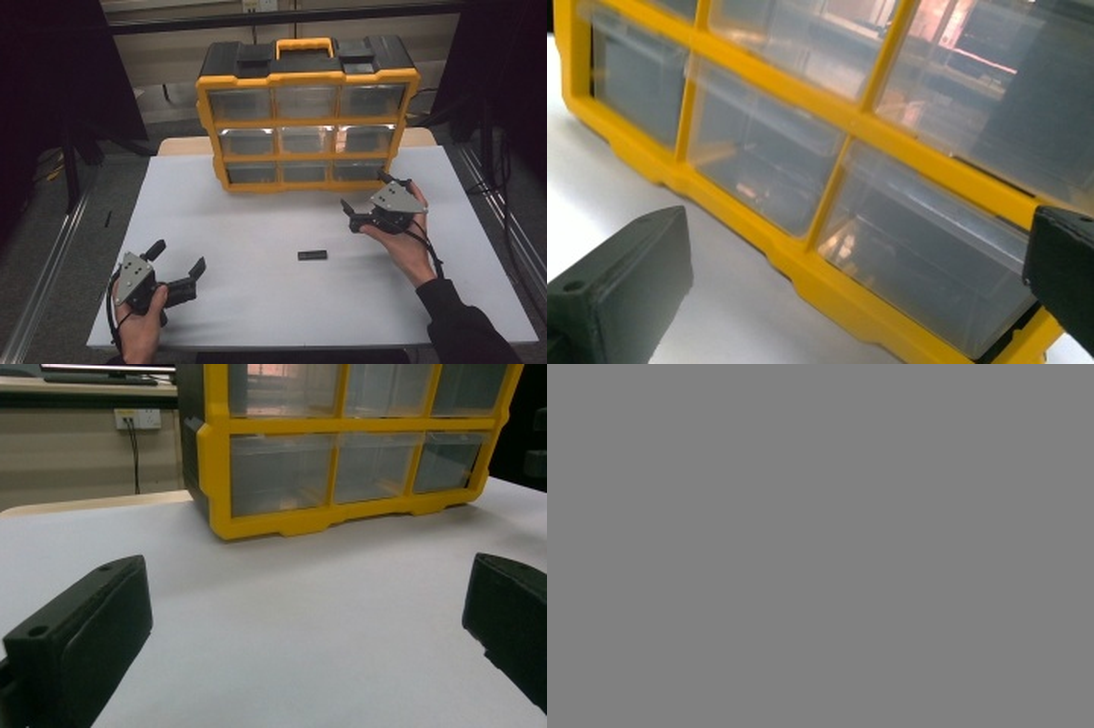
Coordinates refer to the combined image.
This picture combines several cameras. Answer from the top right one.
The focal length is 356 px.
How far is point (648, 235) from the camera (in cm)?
7.7
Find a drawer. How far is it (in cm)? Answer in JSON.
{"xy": [924, 262], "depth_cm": 18.7}
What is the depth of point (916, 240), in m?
0.186
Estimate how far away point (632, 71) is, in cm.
26.7
